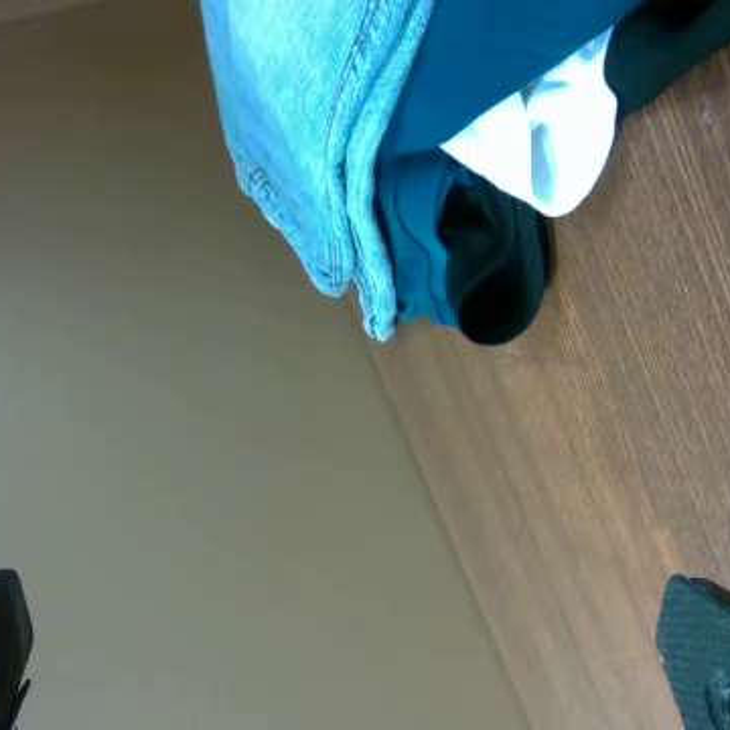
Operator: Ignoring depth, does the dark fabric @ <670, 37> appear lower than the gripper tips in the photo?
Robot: no
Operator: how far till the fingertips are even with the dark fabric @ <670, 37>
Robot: 8.7 cm
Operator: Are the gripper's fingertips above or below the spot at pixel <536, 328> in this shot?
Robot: below
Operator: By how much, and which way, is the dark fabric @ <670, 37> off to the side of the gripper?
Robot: 6.7 cm to the right
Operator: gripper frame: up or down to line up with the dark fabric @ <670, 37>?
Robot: up
